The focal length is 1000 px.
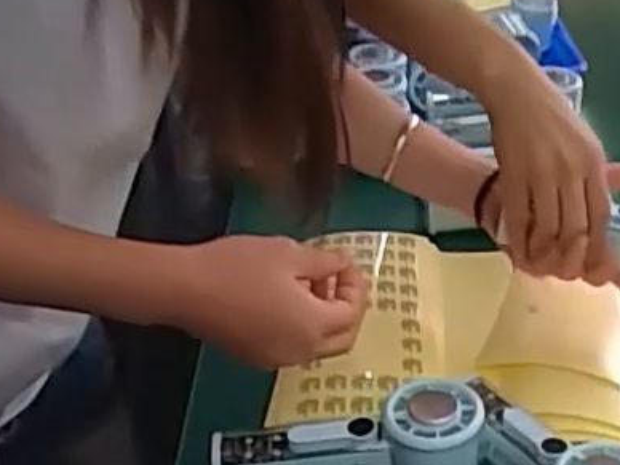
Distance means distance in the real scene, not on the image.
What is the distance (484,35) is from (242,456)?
0.31 meters

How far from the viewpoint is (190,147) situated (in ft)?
2.81

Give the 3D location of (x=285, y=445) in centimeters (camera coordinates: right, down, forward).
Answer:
(-1.4, 12.1, 57.2)

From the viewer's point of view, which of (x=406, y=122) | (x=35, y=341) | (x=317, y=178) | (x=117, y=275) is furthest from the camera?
(x=317, y=178)

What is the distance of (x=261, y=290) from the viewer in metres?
0.55

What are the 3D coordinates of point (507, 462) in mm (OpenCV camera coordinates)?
(117, 137, 579)

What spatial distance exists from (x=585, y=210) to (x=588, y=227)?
0.01 m

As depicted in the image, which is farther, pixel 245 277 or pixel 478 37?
pixel 478 37

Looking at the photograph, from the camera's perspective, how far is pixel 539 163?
0.63 meters

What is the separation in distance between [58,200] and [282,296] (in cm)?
13.6

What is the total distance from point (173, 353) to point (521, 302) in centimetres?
26.3

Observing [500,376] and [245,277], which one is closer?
[245,277]

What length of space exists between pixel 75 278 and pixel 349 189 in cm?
35.8

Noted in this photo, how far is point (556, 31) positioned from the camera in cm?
111.5

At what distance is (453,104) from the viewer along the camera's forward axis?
38.26 inches

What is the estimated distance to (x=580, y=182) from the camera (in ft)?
2.05

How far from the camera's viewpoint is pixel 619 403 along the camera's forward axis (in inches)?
24.98

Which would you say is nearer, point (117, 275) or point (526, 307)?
point (117, 275)

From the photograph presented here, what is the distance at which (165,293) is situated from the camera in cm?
53.7

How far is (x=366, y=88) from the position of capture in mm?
744

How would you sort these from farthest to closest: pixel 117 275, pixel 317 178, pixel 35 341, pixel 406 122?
pixel 317 178, pixel 406 122, pixel 35 341, pixel 117 275

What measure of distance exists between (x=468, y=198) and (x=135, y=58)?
0.28m

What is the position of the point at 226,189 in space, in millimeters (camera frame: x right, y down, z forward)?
(-71, -37, 891)
